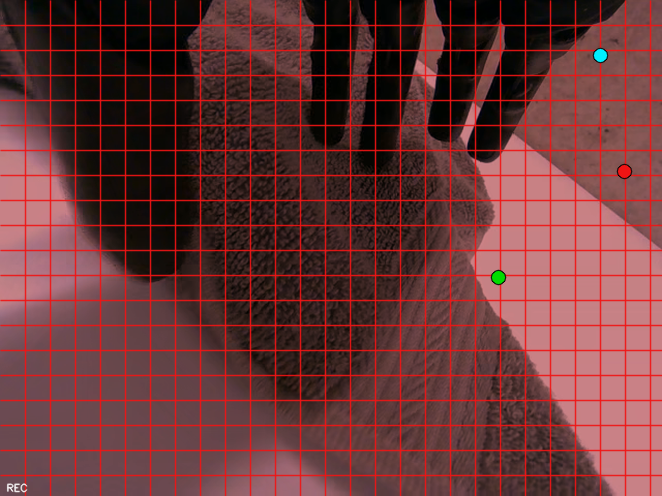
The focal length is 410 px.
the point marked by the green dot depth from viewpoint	37.0 cm
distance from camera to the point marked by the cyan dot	56.1 cm
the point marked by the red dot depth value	57.7 cm
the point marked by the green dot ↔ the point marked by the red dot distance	36.6 cm
